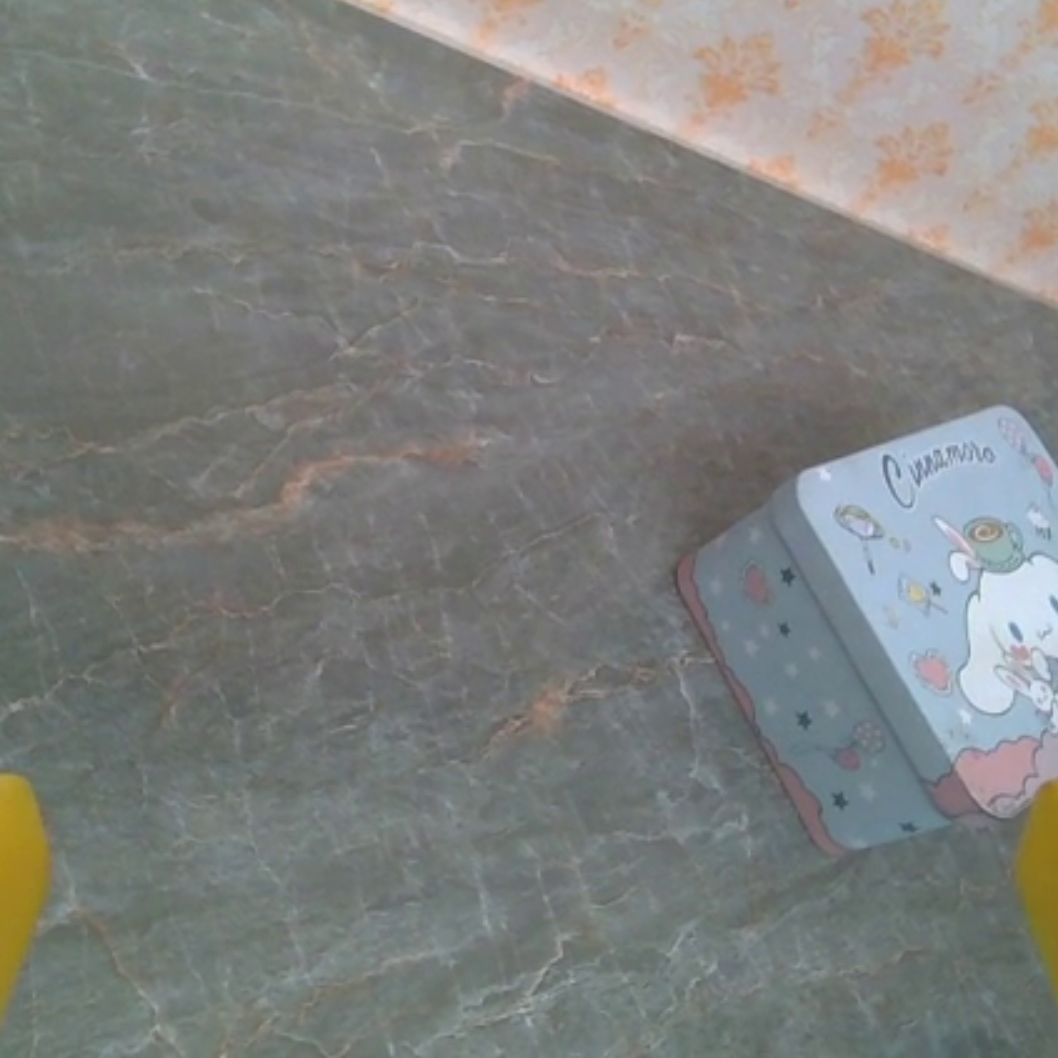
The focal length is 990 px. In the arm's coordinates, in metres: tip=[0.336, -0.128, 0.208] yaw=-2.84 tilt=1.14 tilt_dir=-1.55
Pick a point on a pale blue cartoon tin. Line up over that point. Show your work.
Pale blue cartoon tin: at (926, 626)
Going straight down, the gripper lands at: (119, 1014)
Error right in the picture: about 0.224 m
Error up in the picture: about 0.120 m
Picture right, in the arm's axes = (cos(yaw), sin(yaw)) = (cos(-2.84), sin(-2.84)) = (-0.955, -0.297)
Picture up, in the arm's axes = (-sin(yaw), cos(yaw)) = (0.297, -0.955)
Move = error right * picture right + error up * picture up = 0.224 * (-0.955, -0.297) + 0.120 * (0.297, -0.955) = (-0.178, -0.181) m
New position = tip + move = (0.336, -0.128) + (-0.178, -0.181) = (0.158, -0.309) m
Distance to move = sqrt((-0.178)^2 + (-0.181)^2) = 0.254 m
Lined up before the move (within 0.02 m)? 0.254 >= 0.02, so no
